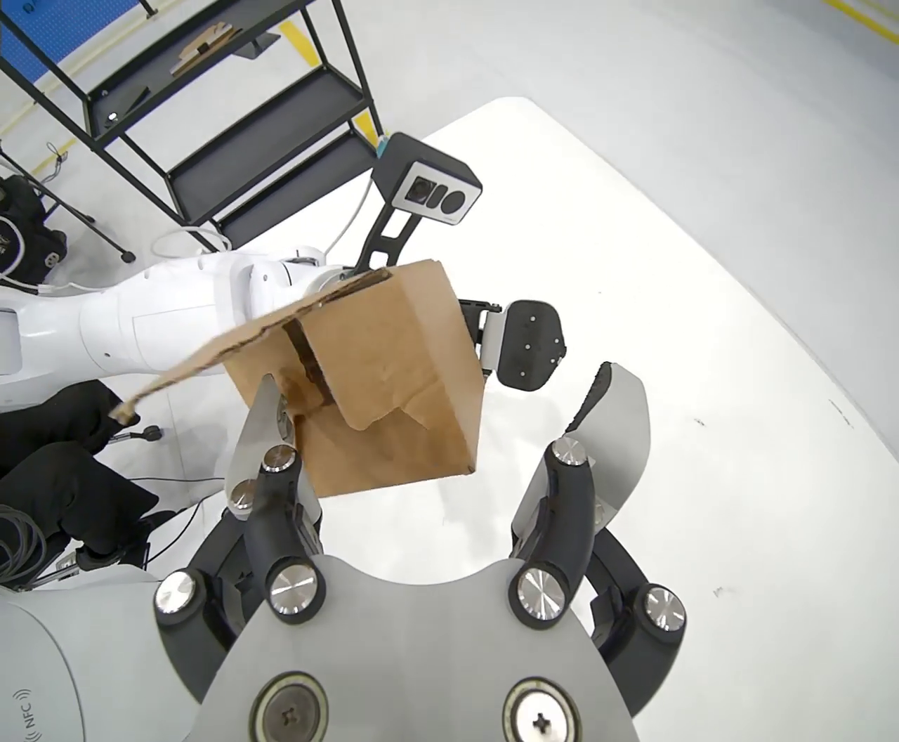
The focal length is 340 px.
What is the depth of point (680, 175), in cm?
118.5
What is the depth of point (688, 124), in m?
1.25
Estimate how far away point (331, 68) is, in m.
1.18
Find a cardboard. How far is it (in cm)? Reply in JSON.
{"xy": [376, 367], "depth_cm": 11.8}
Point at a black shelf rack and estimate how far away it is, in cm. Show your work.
Position in the image: (310, 112)
Opposite edges: (188, 19), (197, 225)
Apparent size = √((197 - 188)² + (225 - 19)²) = 206 px
Actual size ≈ 61.2 cm
Distance from the camera = focal length · actual size / apparent size = 340 · 61.2 / 206 = 101.0 cm
